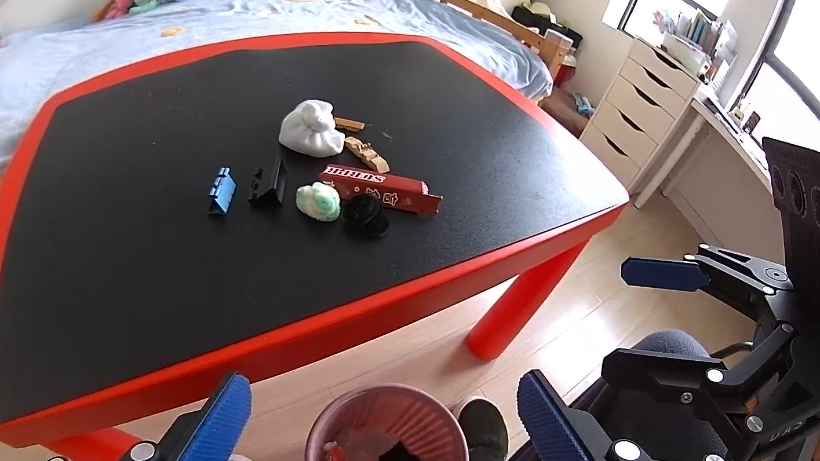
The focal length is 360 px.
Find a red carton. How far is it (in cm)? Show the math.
Location: (407, 194)
Edge pixels: (319, 178), (441, 200)
Size in the image = √((441 - 319)² + (200 - 178)²) = 124 px
True size ≈ 9.5 cm
Distance from the camera = focal length · true size / size in the image = 360 · 9.5 / 124 = 27.6 cm
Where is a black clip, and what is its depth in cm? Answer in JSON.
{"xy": [269, 183], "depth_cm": 24.9}
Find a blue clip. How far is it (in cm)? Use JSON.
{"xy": [223, 186], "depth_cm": 23.5}
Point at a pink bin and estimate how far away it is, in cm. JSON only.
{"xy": [404, 411], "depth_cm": 50.9}
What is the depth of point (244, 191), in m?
0.255
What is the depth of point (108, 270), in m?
0.193
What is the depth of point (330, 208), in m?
0.240
